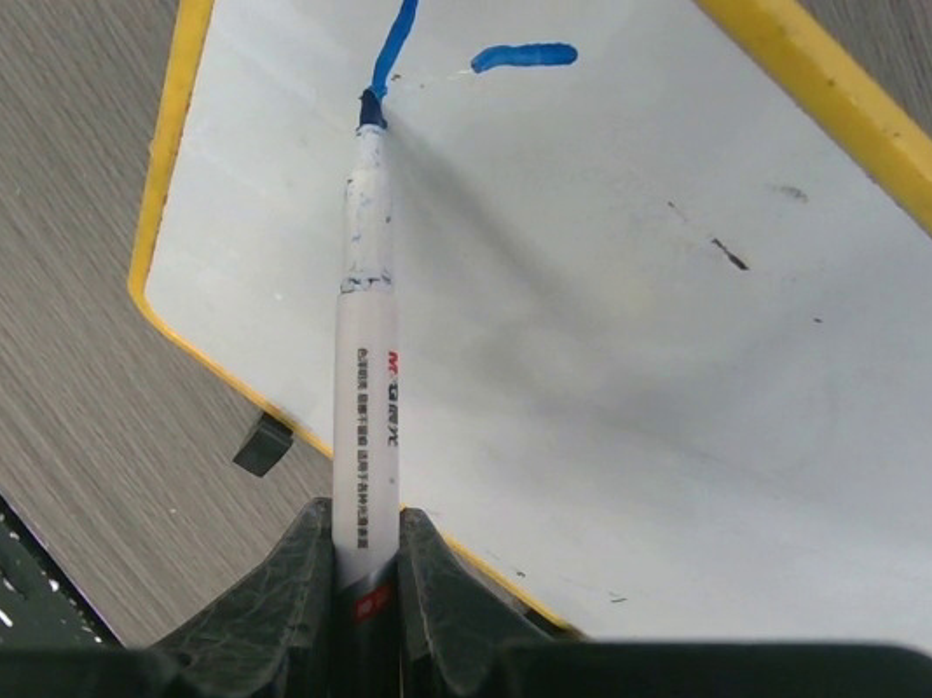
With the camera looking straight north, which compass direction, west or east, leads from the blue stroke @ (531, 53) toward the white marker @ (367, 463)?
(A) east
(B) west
B
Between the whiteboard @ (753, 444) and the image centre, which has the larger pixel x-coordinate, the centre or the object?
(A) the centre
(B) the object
B
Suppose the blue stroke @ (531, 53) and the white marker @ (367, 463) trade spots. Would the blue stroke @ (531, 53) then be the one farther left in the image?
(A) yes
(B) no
A
